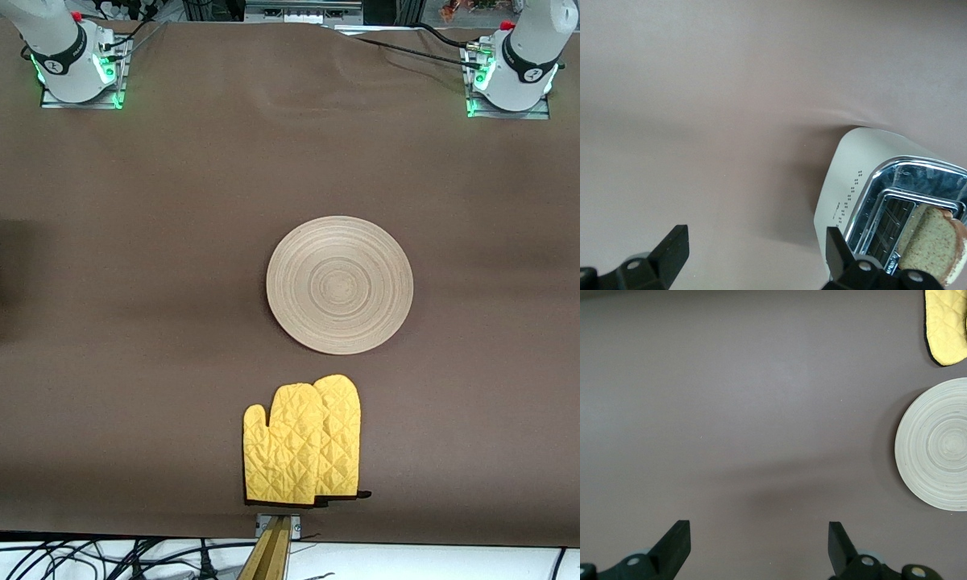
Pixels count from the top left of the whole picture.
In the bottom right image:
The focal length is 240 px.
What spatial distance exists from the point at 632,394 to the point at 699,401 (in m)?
0.17

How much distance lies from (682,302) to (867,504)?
64.7cm

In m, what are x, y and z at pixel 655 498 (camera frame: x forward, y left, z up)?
(0.584, 0.301, -0.153)

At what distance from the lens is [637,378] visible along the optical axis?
1.831ft

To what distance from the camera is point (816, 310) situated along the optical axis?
0.53 metres

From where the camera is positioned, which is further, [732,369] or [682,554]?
[732,369]

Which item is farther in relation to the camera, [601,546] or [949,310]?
[601,546]

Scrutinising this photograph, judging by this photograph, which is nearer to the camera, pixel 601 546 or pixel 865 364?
pixel 865 364

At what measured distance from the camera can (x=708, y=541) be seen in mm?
589

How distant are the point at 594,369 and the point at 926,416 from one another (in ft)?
2.58

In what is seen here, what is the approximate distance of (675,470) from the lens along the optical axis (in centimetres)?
57.5

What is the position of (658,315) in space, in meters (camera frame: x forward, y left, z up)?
(0.543, 0.272, 0.286)

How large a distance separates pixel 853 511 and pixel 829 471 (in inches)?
4.56

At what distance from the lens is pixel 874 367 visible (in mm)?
534

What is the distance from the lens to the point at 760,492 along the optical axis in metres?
0.57

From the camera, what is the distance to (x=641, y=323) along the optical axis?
0.55 metres

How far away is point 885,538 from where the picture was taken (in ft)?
1.87
